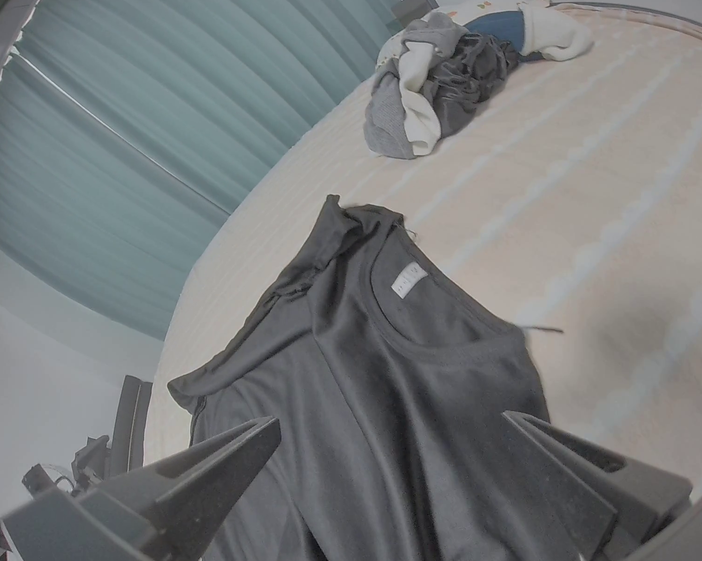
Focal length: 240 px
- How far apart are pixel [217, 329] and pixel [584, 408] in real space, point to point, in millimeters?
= 585
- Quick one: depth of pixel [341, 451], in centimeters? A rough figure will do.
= 16
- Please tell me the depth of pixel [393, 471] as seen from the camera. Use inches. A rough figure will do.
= 5
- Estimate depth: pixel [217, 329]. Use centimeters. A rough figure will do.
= 49
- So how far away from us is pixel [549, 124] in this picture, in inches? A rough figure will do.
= 7
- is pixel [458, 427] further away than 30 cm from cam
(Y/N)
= N
